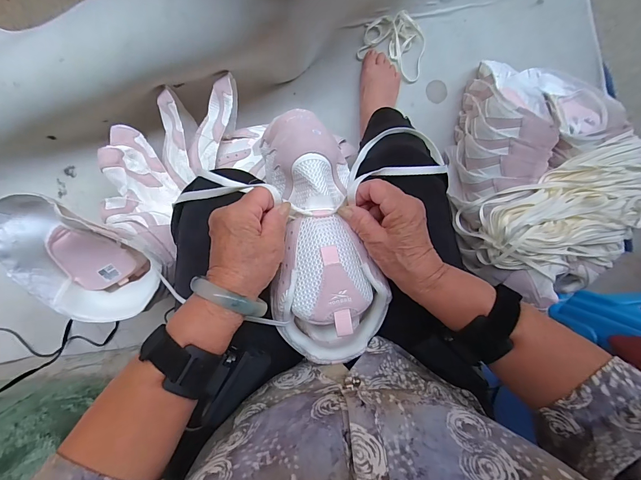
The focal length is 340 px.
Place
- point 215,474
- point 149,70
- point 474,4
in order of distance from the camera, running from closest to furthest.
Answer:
1. point 215,474
2. point 149,70
3. point 474,4

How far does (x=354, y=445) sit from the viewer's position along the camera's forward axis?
0.21 metres

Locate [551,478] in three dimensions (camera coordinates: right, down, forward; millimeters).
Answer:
(136, 141, 198)

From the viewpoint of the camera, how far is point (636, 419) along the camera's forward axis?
22.8 cm

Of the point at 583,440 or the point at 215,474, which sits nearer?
the point at 215,474

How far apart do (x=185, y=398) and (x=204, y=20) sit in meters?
0.53

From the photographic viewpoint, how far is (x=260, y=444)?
0.751 feet

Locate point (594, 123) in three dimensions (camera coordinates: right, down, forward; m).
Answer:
(0.555, -0.237, 0.682)

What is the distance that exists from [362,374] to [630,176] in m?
0.63

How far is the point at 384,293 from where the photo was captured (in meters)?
0.33

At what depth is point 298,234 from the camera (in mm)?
330

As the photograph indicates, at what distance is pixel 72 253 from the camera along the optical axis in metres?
0.49

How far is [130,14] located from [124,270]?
39.2 centimetres

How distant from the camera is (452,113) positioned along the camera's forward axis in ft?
2.42

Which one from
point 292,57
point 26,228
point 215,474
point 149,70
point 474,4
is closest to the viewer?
point 215,474

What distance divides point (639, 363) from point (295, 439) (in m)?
0.63

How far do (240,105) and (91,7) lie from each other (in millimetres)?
289

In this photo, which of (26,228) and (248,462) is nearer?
(248,462)

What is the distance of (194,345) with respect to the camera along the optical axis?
25.1 cm

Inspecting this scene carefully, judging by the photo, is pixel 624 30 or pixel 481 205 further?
pixel 624 30

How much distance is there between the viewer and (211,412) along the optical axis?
276mm

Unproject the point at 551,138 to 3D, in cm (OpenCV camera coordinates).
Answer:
(41.1, -18.0, 59.9)

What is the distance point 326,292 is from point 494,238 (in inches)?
15.50
